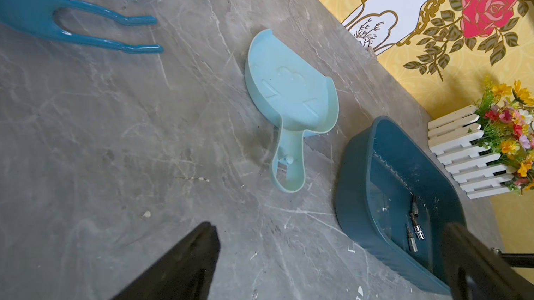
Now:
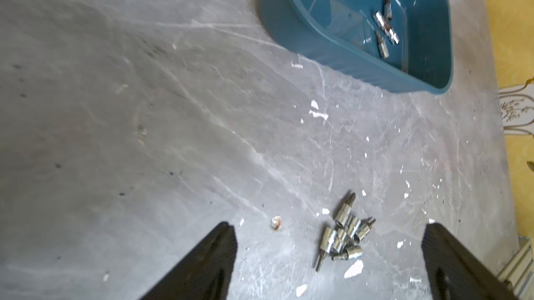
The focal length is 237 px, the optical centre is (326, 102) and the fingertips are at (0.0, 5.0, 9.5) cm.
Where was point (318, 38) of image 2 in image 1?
[377, 236]
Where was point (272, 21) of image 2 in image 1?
[345, 216]
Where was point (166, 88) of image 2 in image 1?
[274, 259]
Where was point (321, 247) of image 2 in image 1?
out of view
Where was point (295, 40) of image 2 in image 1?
[358, 233]
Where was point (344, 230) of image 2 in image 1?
out of view
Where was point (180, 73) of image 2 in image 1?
[284, 248]
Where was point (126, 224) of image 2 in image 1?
out of view
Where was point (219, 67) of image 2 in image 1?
[305, 246]
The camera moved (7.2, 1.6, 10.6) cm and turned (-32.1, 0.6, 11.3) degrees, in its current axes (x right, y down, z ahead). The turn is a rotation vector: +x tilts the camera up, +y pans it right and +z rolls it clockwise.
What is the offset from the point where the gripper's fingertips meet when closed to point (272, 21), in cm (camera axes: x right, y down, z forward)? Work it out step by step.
Same point in image 1: (345, 216)
Lens distortion: small
Without the rotation = (345, 216) rotated by (32.1, -0.6, -11.3) degrees = (348, 71)
Disparity in x = 348 − 272 = 76 px
Pixels from centre = 348 − 326 = 22 px
Depth = (focal length × move right − pixels from centre × move ahead) ÷ disparity = (237 × 7.2 − 22 × 10.6) ÷ 76 = (1706.4 − 233.2) ÷ 76 = 1473.2 ÷ 76 = 19.4 cm
Right of the camera ≈ -4.4 cm
Down from the camera ≈ -6.3 cm
From the fingertips = (right, down, depth) − fingertips = (-4.4, -6.3, 19.4) − (0.0, 5.0, 9.5) = (-4.4, -11.3, 9.9) cm
Is that point where the fingertips would close? no
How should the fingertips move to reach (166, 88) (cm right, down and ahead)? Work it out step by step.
Same point in image 1: (274, 259)
Lens distortion: small
Without the rotation = (274, 259) rotated by (32.1, -0.6, -11.3) degrees = (295, 114)
Disparity in x = 295 − 166 = 129 px
Pixels from centre = 295 − 326 = -31 px
Depth = (focal length × move right − pixels from centre × move ahead) ÷ disparity = (237 × 7.2 − (-31) × 10.6) ÷ 129 = (1706.4 − (-328.6)) ÷ 129 = 2035 ÷ 129 = 15.8 cm
Right of the camera = (x − centre x) × depth ÷ focal length = (166 − 326) × 15.8 ÷ 237 = -10.7 cm
Down from the camera = (y − centre y) × depth ÷ focal length = (88 − 102) × 15.8 ÷ 237 = -0.9 cm
From the fingertips = (right, down, depth) − fingertips = (-10.7, -0.9, 15.8) − (0.0, 5.0, 9.5) = (-10.7, -5.9, 6.3) cm
Is that point where the fingertips would close? no
